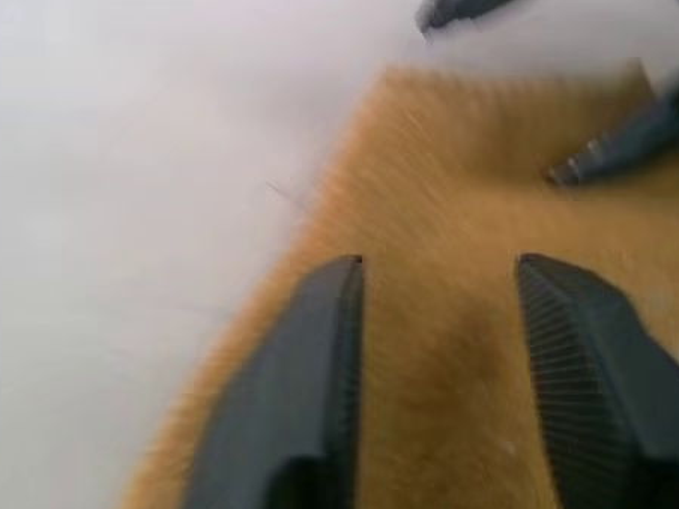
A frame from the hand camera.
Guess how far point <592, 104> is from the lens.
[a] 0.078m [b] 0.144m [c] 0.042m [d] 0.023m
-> b
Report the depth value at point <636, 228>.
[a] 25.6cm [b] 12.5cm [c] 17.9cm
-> b
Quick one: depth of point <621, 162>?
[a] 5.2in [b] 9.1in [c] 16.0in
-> a
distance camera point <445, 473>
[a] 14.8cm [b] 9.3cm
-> b
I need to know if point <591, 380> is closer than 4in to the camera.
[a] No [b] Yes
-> b
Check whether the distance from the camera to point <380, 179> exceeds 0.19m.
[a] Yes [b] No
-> b
